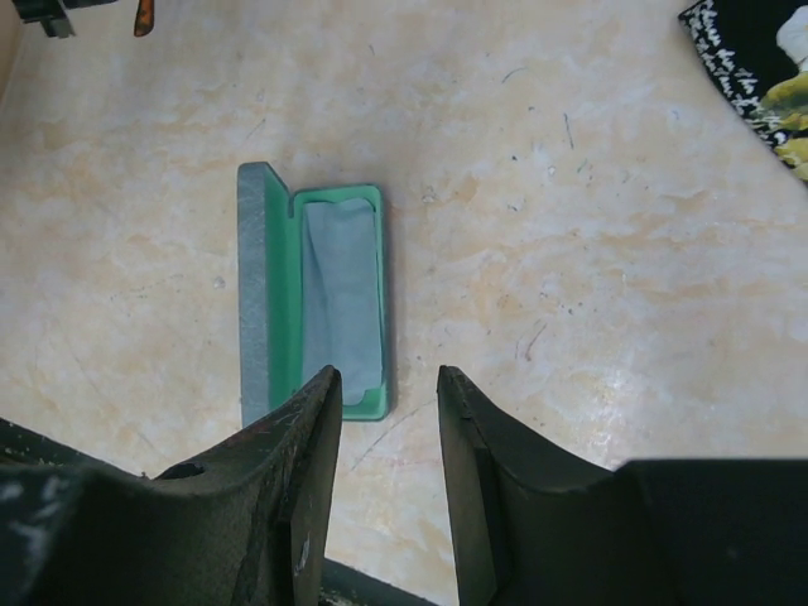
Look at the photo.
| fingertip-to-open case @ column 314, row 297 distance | 20.6 cm |
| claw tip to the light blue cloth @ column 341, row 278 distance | 20.6 cm |
